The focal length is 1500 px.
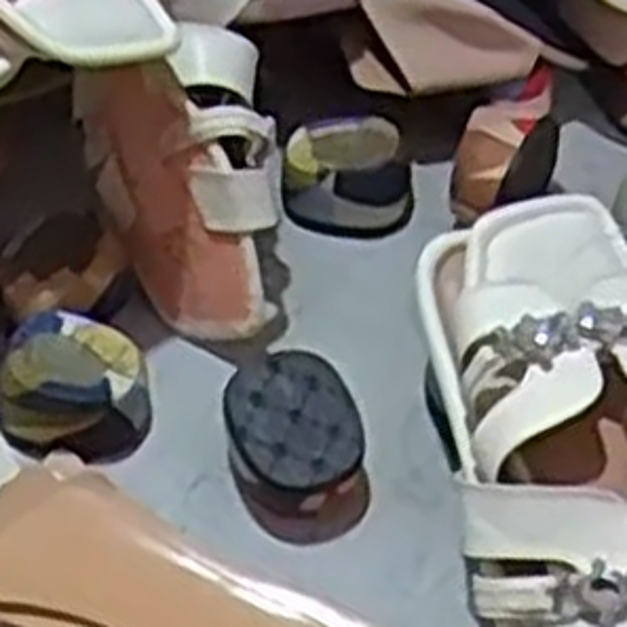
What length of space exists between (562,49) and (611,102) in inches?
1.51

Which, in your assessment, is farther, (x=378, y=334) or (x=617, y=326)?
(x=378, y=334)

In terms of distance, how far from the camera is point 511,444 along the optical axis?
57.3 cm

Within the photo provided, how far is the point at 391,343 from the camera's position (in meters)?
0.684

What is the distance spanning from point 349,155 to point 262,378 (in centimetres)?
14.1

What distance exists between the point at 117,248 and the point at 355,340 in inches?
4.49

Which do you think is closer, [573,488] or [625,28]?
[573,488]

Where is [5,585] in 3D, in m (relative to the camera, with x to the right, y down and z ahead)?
(-0.113, 0.099, 0.560)

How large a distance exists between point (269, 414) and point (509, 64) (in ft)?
0.751

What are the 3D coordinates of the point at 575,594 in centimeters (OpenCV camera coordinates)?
(9.3, 9.9, 54.7)

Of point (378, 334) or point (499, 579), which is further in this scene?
point (378, 334)

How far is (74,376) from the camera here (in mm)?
622

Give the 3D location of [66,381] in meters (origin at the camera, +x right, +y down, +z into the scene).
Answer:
(-0.100, 0.027, 0.610)

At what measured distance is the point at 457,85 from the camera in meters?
0.720

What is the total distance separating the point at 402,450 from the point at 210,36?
0.189 m

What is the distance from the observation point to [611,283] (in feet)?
1.969

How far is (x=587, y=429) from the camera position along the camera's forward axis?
0.585m

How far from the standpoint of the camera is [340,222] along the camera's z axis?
2.332ft

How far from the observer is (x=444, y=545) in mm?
600

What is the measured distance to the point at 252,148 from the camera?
0.630 metres

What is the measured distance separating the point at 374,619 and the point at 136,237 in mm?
199
